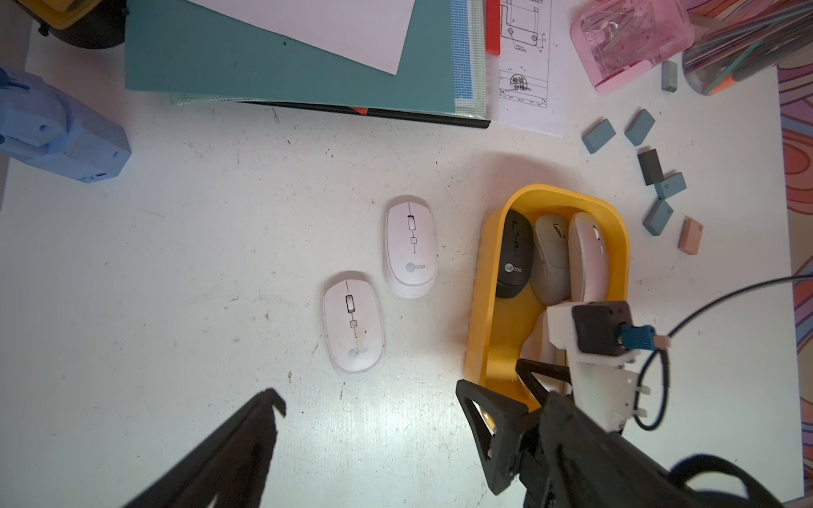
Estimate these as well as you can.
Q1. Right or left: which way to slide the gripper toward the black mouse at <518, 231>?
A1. right

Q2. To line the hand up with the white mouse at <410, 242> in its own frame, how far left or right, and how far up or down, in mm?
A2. 4 mm to the right; 42 mm down

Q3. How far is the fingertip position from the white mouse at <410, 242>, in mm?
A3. 215 mm

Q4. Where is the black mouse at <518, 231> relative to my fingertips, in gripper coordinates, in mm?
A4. 129 mm to the right; 44 mm down; 241 mm forward

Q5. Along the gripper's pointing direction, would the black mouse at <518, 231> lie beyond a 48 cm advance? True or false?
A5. false

